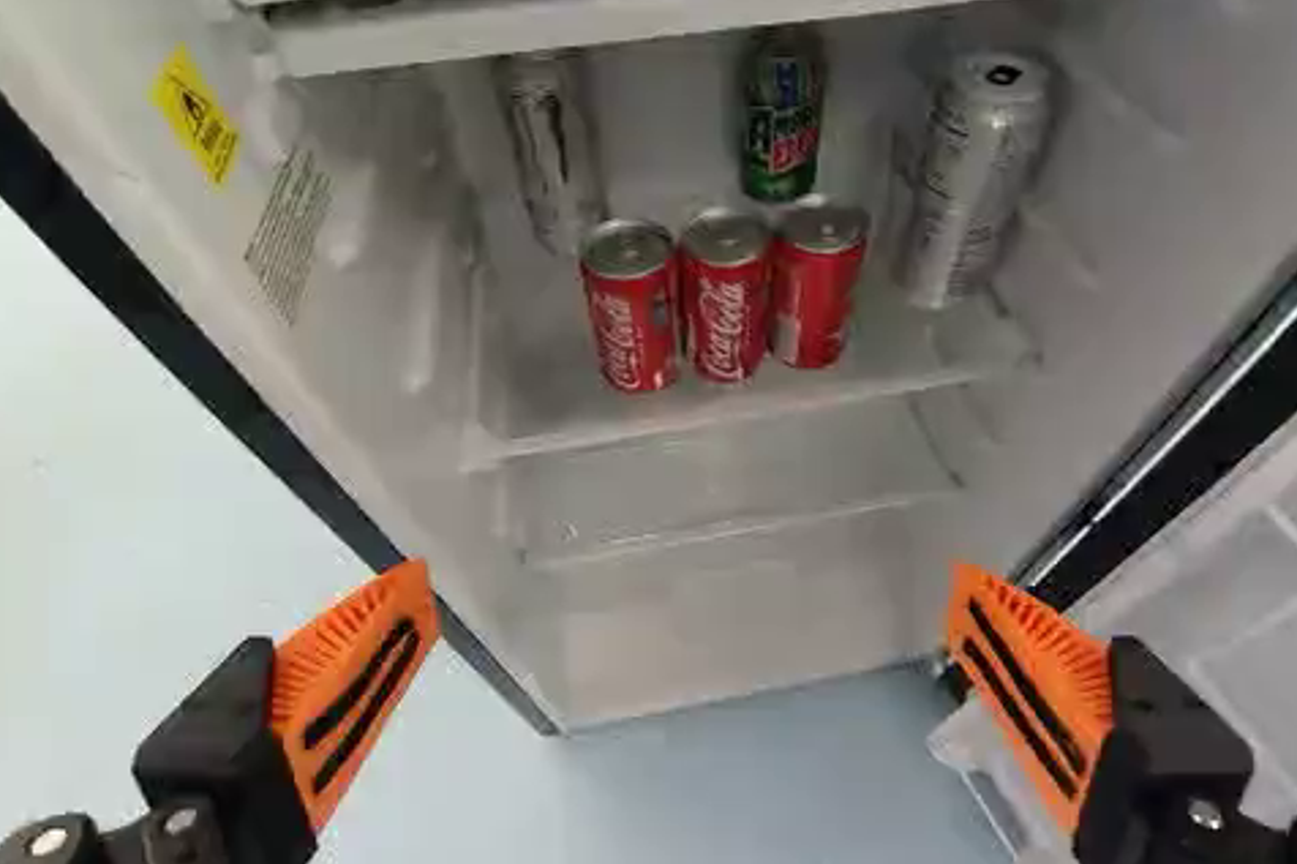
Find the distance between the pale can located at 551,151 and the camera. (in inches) Estimated at 17.9 inches.
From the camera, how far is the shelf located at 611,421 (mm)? Its depth is about 430 millimeters.
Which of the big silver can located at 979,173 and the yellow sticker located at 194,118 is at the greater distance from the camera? The big silver can, it's more distant.
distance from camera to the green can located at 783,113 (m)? Around 0.493 meters.
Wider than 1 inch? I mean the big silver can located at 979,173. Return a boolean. true
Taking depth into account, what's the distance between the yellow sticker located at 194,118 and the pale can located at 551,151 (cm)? Just about 28.3 centimeters.
